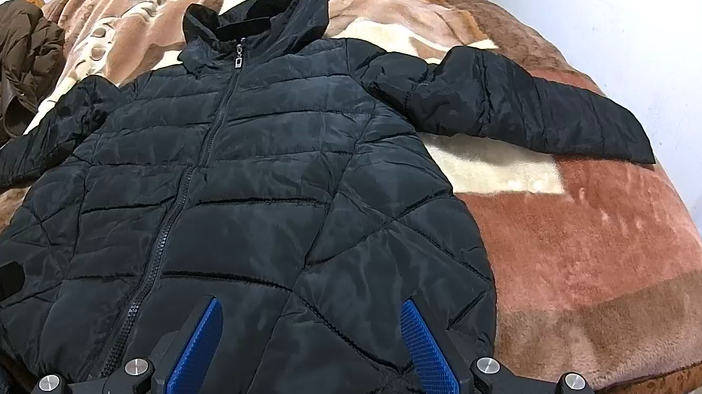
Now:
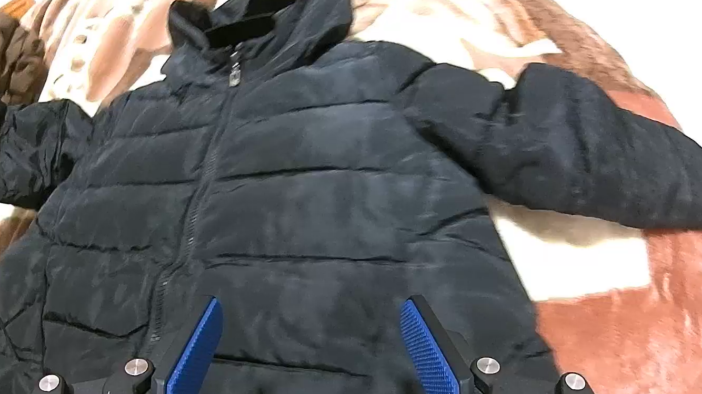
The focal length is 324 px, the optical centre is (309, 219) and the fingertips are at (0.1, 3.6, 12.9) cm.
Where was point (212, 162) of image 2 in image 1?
[223, 112]
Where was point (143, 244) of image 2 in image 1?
[171, 157]
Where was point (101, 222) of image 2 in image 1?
[136, 149]
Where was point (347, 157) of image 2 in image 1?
[319, 104]
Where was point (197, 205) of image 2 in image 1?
[213, 134]
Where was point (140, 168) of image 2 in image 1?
[166, 116]
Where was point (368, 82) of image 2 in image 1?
[335, 63]
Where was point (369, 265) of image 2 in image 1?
[332, 153]
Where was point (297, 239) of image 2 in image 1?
[284, 144]
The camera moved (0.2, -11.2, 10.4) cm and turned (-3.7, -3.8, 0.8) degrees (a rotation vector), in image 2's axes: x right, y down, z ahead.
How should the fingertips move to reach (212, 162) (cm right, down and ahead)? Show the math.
Same point in image 1: (223, 112)
Lens distortion: too large to triangulate
Depth by eye ≈ 28.6 cm
Right of the camera ≈ -8.9 cm
Down from the camera ≈ -5.3 cm
From the fingertips = (right, down, depth) − fingertips = (-8.9, -5.3, 28.6) − (0.1, 3.6, 12.9) = (-9.0, -8.9, 15.7) cm
Is that point where the fingertips would close? no
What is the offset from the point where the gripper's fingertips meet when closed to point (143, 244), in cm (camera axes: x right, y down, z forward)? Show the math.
Same point in image 1: (171, 157)
Lens distortion: too large to triangulate
Depth by eye ≈ 24.3 cm
Right of the camera ≈ -13.7 cm
Down from the camera ≈ 2.0 cm
From the fingertips = (right, down, depth) − fingertips = (-13.7, 2.0, 24.3) − (0.1, 3.6, 12.9) = (-13.8, -1.6, 11.4) cm
Is that point where the fingertips would close? no
